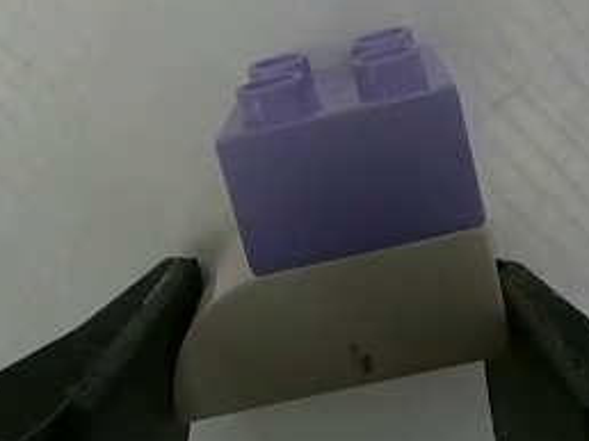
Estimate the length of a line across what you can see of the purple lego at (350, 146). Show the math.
Actual size ≈ 3.1 cm
Opposite edges: (224, 176), (462, 121)
Size in pixels = √((462 - 224)² + (176 - 121)²) = 244 px
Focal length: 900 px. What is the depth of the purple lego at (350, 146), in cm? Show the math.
Distance from the camera = focal length · actual size / size in pixels = 900 · 3.1 / 244 = 11.4 cm
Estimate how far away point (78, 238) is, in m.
0.15
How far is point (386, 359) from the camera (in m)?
0.12
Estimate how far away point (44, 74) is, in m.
0.14
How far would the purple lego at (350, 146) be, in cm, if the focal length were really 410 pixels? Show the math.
Distance from the camera = focal length · actual size / size in pixels = 410 · 3.1 / 244 = 5.2 cm
